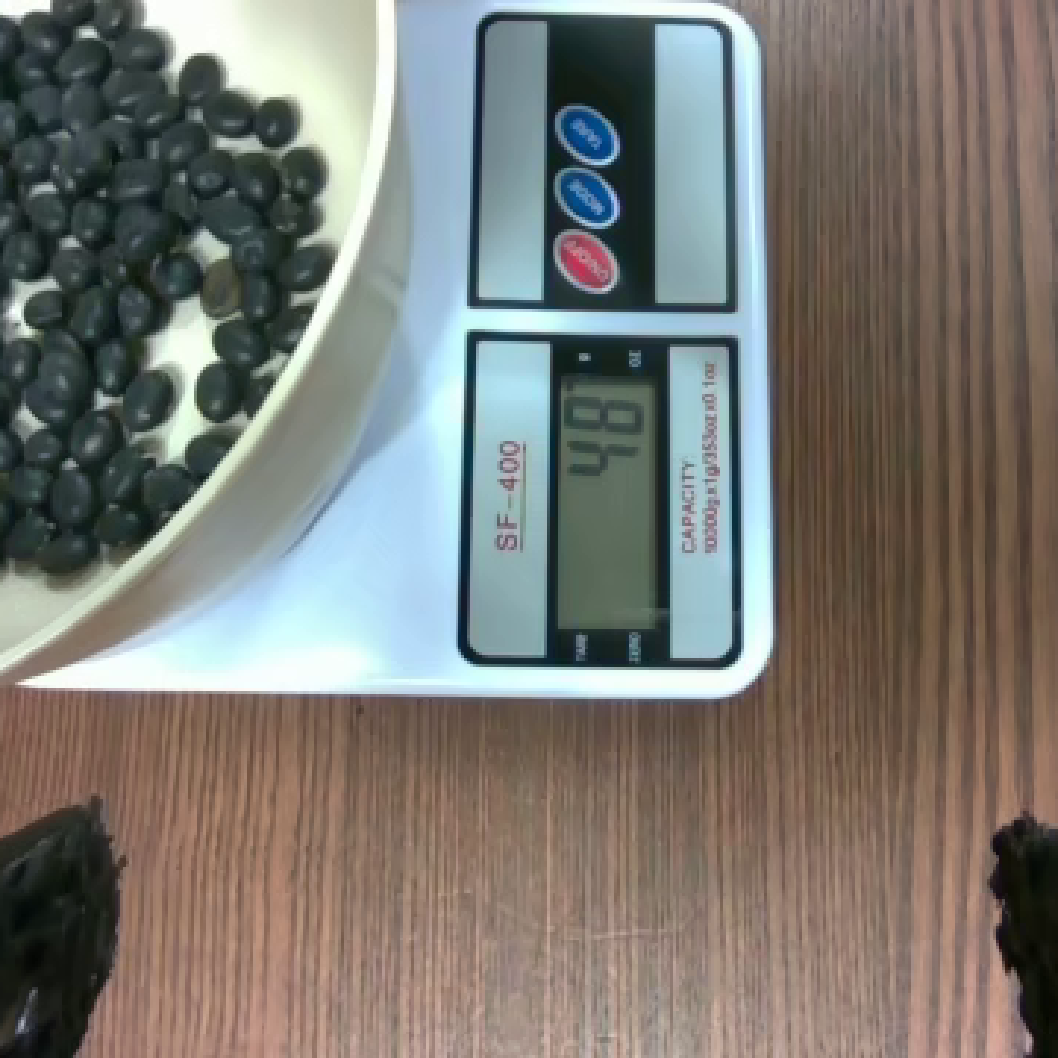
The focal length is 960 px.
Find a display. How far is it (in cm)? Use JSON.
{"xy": [609, 407], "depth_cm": 19.6}
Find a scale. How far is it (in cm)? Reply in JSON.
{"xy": [530, 559], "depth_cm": 19.1}
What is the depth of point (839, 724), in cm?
20.1
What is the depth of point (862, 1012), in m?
0.193
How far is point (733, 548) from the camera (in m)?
0.192
